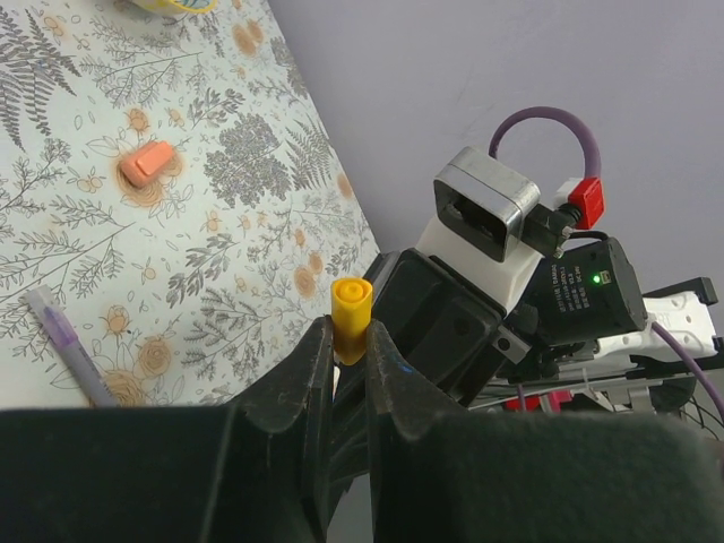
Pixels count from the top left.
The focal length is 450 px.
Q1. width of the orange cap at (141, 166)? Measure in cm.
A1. Roughly 2.5 cm

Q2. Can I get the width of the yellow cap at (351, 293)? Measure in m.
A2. Roughly 0.011 m

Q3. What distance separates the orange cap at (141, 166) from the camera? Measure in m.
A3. Roughly 0.340 m

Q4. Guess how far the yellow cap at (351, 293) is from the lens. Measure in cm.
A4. Roughly 13.0 cm

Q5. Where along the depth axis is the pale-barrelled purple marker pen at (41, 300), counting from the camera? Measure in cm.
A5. Roughly 26.3 cm

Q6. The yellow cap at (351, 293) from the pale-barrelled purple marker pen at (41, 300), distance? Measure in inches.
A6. Roughly 9.0 in

